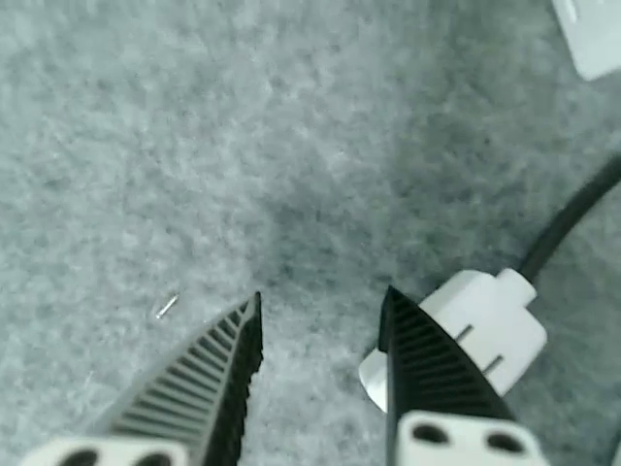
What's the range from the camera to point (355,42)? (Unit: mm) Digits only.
131
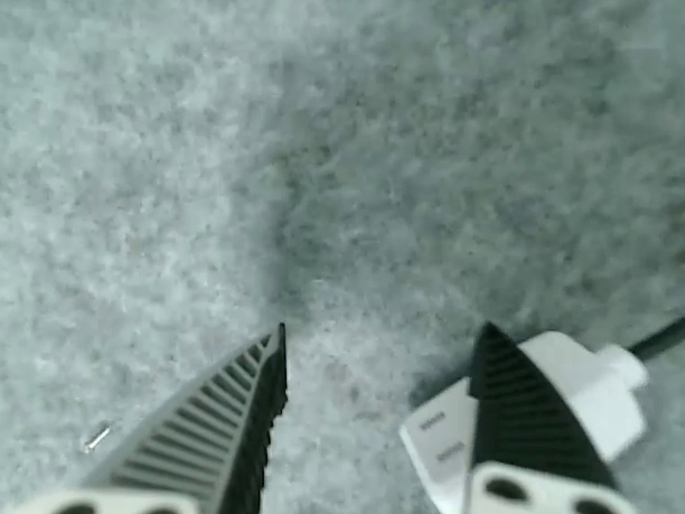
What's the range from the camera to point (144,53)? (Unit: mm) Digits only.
101
